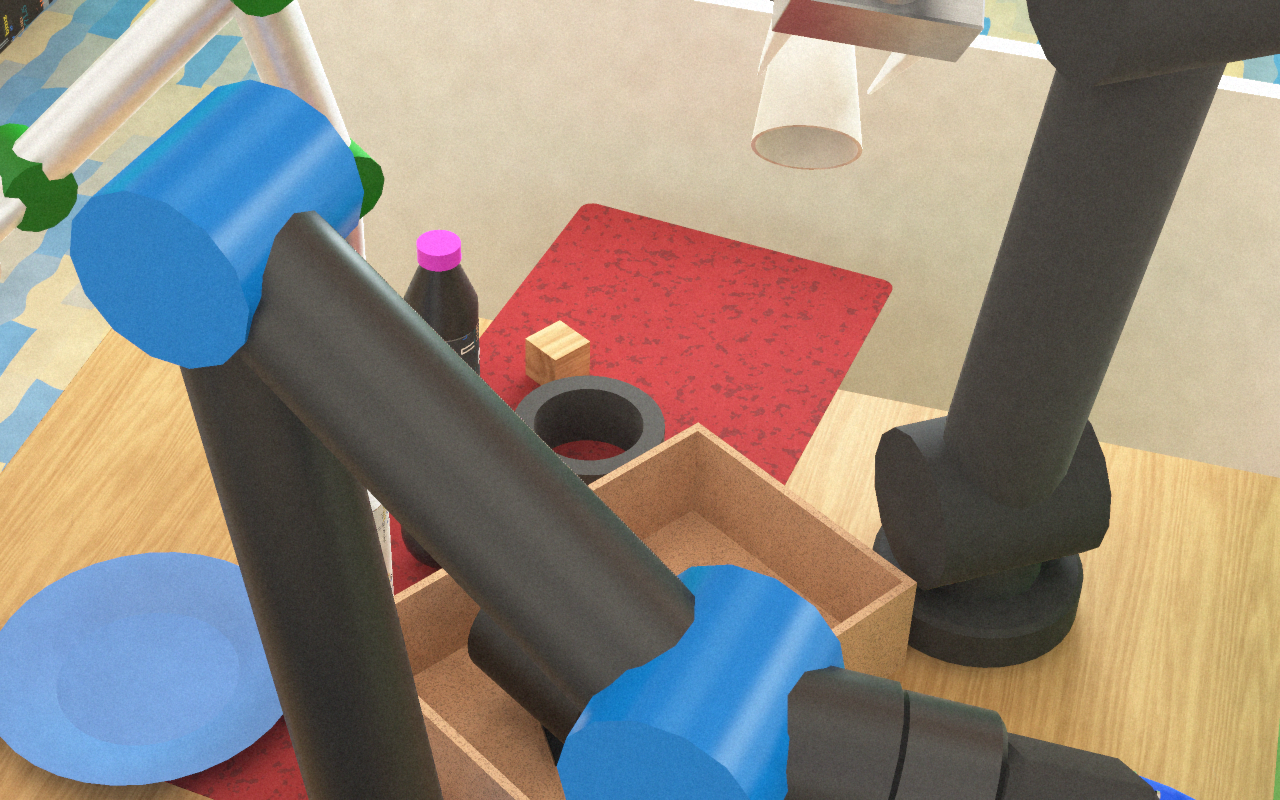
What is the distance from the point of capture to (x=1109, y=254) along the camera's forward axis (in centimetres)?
119.2

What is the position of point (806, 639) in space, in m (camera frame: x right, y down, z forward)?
(0.064, 0.091, 0.845)

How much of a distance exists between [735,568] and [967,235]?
1010 mm

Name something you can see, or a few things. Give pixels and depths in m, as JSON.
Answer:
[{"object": "cup", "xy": [806, 100], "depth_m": 1.531}, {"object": "plate", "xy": [136, 671], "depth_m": 1.398}]

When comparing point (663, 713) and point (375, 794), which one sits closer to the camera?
point (663, 713)

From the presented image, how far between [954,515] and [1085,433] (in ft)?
0.35

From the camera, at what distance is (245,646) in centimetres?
141.4

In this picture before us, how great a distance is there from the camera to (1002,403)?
1299 millimetres

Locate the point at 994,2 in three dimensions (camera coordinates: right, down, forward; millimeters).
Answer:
(572, -641, 3574)

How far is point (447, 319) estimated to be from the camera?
1506 mm

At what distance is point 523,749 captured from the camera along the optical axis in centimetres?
135.9

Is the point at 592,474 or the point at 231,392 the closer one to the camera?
the point at 231,392

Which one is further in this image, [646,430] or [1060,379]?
[646,430]

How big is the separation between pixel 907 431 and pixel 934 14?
0.862 ft

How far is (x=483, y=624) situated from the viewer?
1334 millimetres

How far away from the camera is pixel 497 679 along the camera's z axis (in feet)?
4.39

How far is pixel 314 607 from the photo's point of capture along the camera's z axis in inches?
38.63

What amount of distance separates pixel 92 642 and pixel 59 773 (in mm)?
121
